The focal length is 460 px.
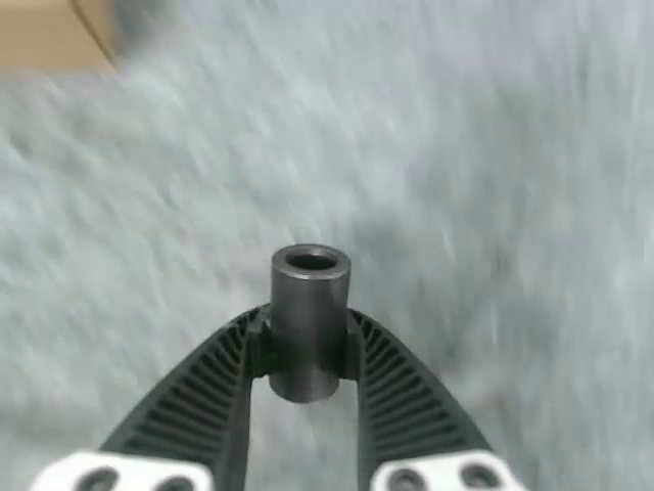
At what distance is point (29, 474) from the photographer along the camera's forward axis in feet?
0.462

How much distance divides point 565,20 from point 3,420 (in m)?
0.266

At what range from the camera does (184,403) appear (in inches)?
3.45

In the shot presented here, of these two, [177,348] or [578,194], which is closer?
[177,348]

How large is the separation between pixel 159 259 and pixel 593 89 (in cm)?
19.4

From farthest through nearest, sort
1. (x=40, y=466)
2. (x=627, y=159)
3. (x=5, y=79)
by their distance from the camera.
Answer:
(x=627, y=159) → (x=5, y=79) → (x=40, y=466)

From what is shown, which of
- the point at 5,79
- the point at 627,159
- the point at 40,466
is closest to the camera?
the point at 40,466

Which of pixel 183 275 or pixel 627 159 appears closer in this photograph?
pixel 183 275

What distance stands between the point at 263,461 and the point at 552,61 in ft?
0.644

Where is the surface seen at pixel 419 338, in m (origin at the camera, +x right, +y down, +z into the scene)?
(0.029, 0.032, 0.162)

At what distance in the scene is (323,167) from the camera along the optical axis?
0.172 metres

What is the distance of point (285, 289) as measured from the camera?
10.7 centimetres

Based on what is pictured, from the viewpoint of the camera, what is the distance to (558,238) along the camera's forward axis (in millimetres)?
181

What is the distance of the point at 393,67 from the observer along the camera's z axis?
0.602ft

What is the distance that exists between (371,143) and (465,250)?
0.054 m

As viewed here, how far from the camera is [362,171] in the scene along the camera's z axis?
0.174m

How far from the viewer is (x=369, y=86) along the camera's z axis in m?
0.180

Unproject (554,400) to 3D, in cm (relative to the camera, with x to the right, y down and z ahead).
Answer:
(7.7, 5.4, 16.3)

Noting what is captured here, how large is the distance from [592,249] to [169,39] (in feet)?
0.599

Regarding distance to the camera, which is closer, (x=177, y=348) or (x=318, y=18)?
(x=177, y=348)

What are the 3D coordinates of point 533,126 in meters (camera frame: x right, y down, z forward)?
(0.081, -0.049, 0.191)

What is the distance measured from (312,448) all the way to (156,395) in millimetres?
78

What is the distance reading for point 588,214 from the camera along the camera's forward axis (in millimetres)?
185
